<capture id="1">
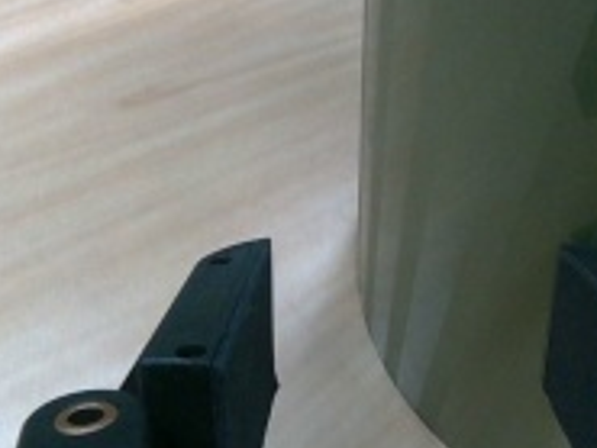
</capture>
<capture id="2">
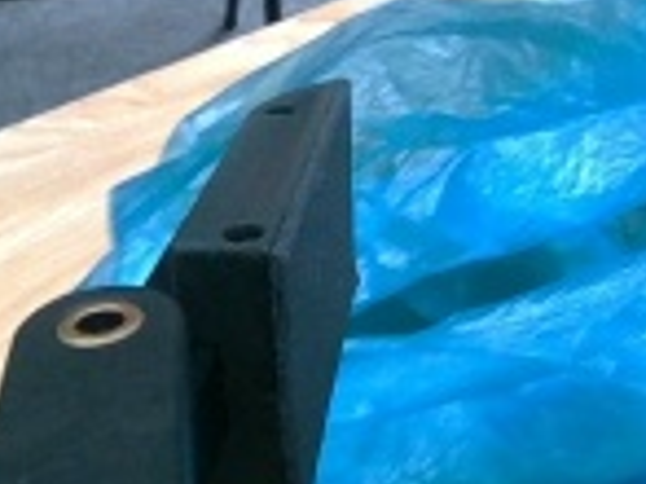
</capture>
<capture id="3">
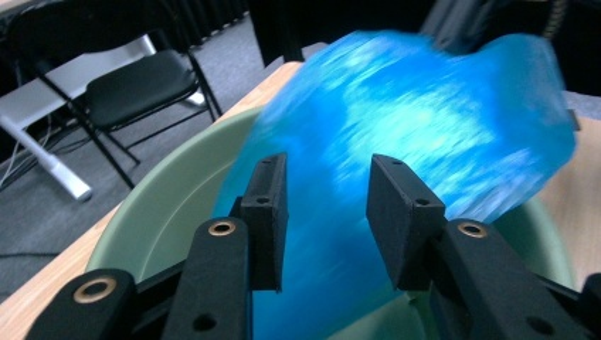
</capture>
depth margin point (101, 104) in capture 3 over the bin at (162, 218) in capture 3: 85.1cm
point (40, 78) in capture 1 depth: 26.5cm
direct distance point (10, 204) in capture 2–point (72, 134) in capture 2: 5.5cm
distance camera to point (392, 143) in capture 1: 14.3cm
